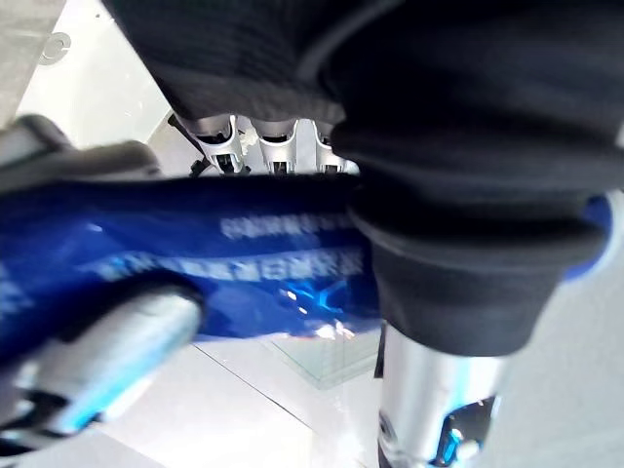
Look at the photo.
So how far away from us is point (74, 153) in this picture?
Options: 0.087 m | 0.150 m
0.087 m
From point (195, 47), how far is point (198, 88)?
Options: 0.013 m | 0.026 m
0.013 m
what's the real distance point (74, 153) to point (136, 173)
Give it in metres.
0.019 m
How far is point (198, 88) from where the picture was taken?
Options: 0.309 m | 0.154 m | 0.076 m
0.076 m
What's the depth of point (136, 173) in this frame?
Options: 0.088 m | 0.315 m | 0.166 m | 0.597 m
0.088 m
Please tell me whether point (167, 272) or point (195, 47) is farther from the camera.
Options: point (167, 272) | point (195, 47)
point (167, 272)
Under 0.062 m from the camera, point (90, 210)?
Options: No | Yes
No
Depth estimate for point (401, 364), please.
Options: 0.252 m | 0.135 m | 0.072 m
0.072 m
